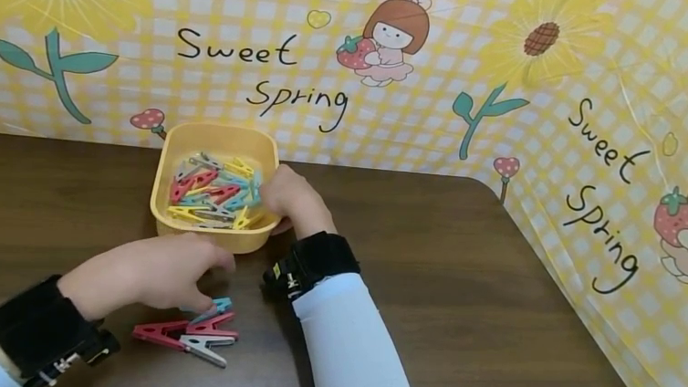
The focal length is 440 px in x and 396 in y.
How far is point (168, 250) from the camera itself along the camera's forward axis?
38.7 cm

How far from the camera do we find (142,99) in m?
0.610

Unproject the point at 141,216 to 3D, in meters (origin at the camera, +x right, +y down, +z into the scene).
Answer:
(-0.265, 0.033, 0.572)

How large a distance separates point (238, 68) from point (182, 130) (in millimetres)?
149

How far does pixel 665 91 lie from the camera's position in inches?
21.40

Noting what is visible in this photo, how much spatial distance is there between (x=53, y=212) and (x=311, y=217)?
331 millimetres

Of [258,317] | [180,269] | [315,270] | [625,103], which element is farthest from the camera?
[625,103]

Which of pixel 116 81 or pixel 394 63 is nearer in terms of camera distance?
pixel 116 81

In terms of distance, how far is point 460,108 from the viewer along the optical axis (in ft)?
2.380

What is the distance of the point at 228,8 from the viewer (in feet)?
1.651

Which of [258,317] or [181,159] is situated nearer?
[258,317]

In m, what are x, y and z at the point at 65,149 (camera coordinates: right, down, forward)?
(-0.425, -0.073, 0.647)

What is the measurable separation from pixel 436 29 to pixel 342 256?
0.364m

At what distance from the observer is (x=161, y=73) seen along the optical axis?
22.29 inches

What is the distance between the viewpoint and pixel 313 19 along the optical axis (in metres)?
0.549

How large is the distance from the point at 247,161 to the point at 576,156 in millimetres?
502

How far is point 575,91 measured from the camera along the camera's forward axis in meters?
0.691

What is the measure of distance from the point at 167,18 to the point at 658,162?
0.609m

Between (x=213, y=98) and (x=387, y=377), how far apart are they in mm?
459

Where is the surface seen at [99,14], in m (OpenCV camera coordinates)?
(-0.280, -0.227, 0.471)

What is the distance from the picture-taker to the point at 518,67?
0.678m

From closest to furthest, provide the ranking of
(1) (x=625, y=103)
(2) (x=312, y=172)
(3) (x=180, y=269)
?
1. (3) (x=180, y=269)
2. (1) (x=625, y=103)
3. (2) (x=312, y=172)

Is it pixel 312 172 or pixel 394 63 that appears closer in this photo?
pixel 394 63
